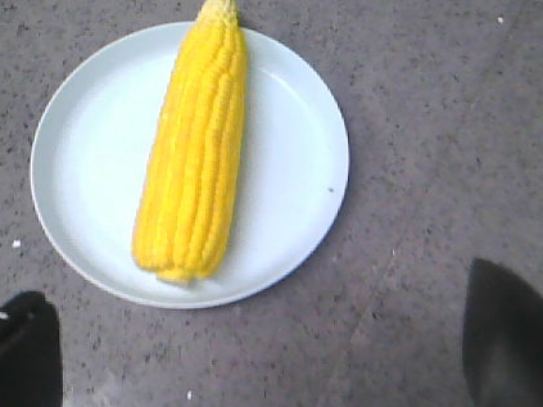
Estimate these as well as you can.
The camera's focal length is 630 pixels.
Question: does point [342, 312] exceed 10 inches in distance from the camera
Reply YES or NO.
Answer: YES

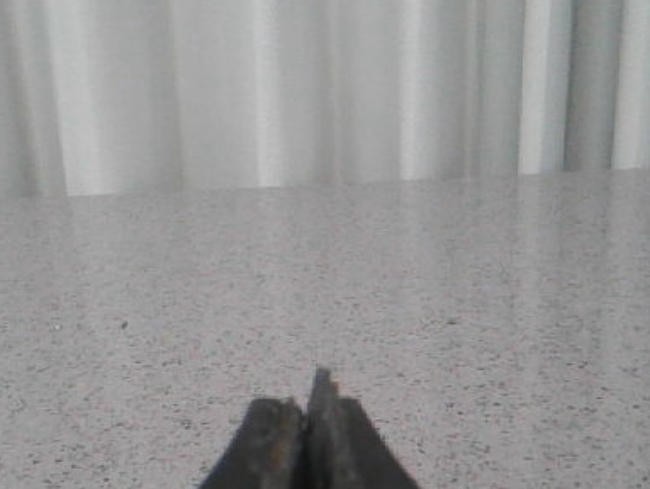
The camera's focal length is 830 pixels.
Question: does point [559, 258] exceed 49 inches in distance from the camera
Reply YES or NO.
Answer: NO

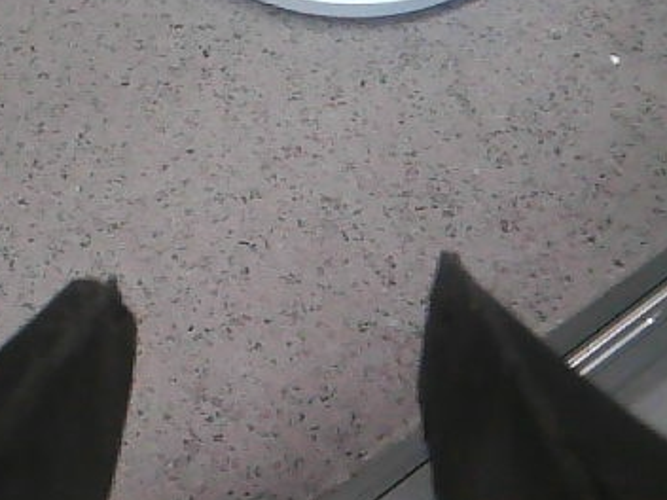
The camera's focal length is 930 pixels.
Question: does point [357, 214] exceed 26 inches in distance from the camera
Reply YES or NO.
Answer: NO

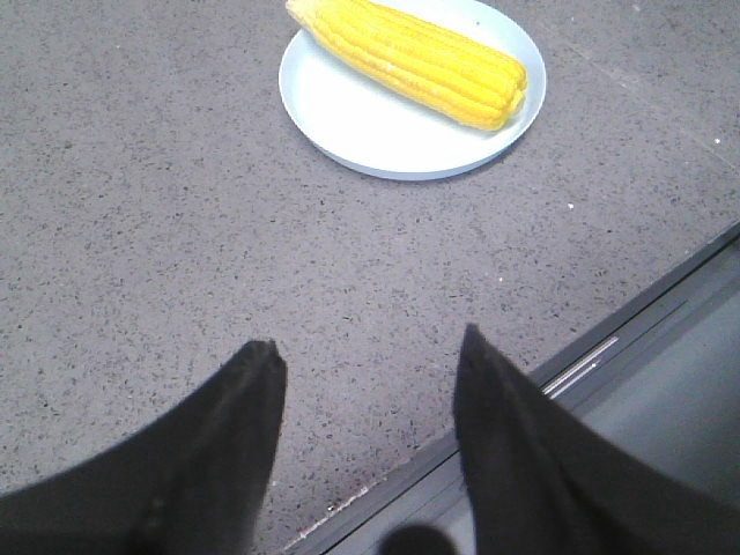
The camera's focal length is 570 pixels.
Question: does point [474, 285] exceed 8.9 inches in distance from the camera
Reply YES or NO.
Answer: YES

